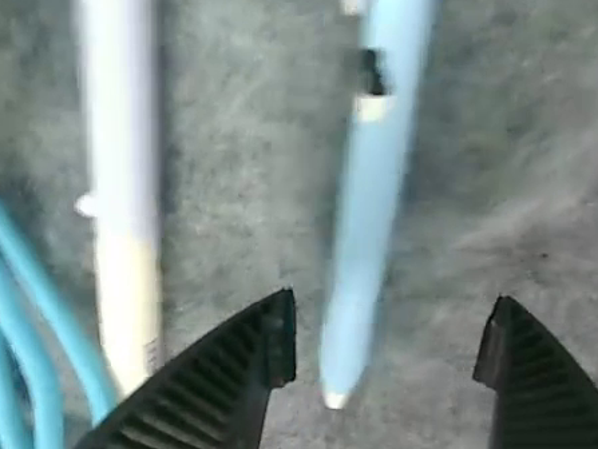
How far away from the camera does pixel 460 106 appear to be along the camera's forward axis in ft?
0.40

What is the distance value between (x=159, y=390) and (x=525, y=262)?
8.2 centimetres

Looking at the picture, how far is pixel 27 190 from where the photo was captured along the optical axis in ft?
0.46

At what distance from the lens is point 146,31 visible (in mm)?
121

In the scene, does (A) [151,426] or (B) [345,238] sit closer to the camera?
(A) [151,426]

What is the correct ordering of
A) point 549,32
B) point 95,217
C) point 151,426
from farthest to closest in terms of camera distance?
point 95,217 → point 549,32 → point 151,426

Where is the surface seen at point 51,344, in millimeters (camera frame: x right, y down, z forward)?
(-60, 29, 155)

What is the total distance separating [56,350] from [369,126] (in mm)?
97

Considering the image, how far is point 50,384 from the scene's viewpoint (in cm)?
15.4

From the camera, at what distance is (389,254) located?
0.14 meters

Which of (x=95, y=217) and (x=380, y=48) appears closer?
(x=380, y=48)

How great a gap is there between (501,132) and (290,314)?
0.189 ft

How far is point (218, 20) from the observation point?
122 mm

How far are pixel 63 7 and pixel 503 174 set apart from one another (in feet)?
0.32

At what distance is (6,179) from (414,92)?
0.09 m

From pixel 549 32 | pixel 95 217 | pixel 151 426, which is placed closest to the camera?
pixel 151 426

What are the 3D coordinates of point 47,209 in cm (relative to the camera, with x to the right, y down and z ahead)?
(-5.6, -0.4, 14.1)

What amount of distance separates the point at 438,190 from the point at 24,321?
10.0 cm

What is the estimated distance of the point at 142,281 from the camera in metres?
0.14

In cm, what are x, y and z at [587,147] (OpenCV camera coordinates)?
(6.0, -1.6, 12.2)

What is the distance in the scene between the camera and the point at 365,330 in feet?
0.46

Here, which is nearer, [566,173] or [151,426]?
[151,426]

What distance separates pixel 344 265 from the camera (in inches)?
5.20
